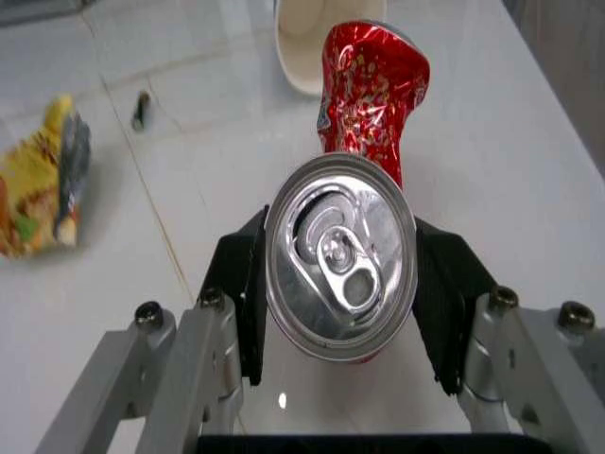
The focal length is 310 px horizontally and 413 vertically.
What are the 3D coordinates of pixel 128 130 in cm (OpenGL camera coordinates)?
(-18.3, 7.8, -32.5)

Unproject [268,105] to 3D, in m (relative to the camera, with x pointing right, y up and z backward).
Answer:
(-0.030, 0.089, -0.297)

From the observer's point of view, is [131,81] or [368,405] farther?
[131,81]

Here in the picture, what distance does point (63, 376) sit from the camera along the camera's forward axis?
0.554 feet

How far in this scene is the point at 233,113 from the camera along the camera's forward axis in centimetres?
30.2

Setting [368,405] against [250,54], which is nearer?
[368,405]

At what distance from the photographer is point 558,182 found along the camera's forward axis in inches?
7.09

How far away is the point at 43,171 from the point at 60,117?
42mm

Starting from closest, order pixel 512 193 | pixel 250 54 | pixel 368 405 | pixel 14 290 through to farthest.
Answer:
pixel 368 405
pixel 512 193
pixel 14 290
pixel 250 54

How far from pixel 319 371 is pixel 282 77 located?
253 mm

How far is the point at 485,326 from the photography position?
0.083m

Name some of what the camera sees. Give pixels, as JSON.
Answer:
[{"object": "crushed red can", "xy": [345, 255]}]

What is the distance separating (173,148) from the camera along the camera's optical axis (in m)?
0.286

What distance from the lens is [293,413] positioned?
0.136 metres

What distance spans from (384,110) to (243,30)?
34.6 centimetres

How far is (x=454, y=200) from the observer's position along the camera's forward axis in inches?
7.38

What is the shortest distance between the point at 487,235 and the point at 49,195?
281mm

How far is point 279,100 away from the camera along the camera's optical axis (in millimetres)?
298
